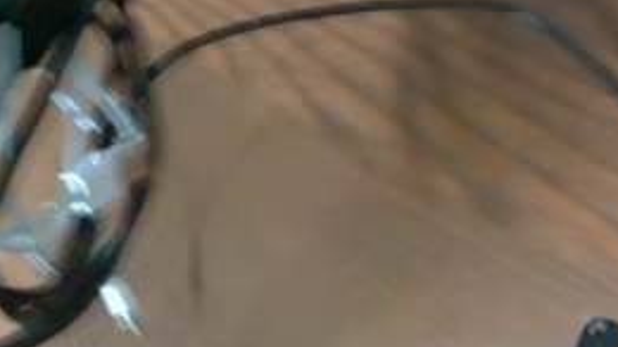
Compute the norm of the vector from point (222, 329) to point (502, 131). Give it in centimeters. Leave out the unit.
15.2
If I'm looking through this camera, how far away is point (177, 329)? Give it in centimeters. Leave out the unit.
37.0
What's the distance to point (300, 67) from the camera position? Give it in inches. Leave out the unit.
14.4
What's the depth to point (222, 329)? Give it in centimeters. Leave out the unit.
35.0
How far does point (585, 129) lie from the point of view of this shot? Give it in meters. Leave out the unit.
0.268
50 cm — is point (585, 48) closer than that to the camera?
Yes.
